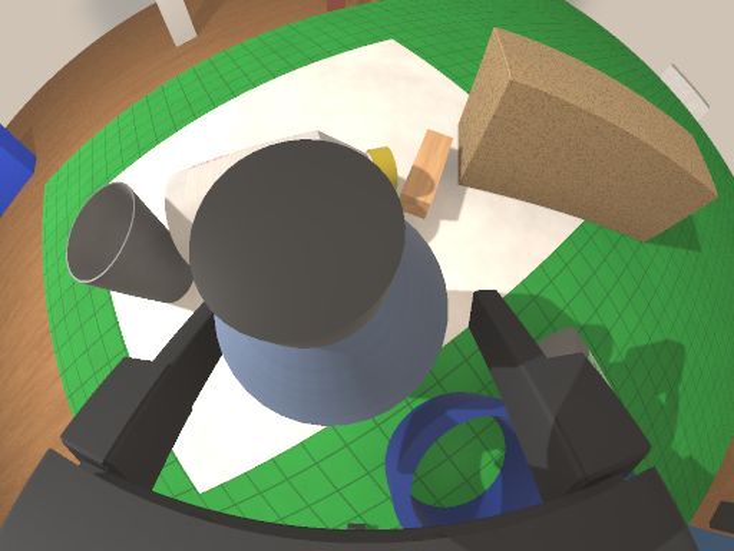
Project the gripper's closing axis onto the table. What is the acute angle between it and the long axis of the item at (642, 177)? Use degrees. Around 11 degrees.
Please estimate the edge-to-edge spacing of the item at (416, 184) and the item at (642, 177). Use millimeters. Around 10 mm.
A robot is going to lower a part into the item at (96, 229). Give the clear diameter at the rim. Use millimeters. Around 59 mm.
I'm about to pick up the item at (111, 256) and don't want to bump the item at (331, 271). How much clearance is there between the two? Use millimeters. Around 78 mm.
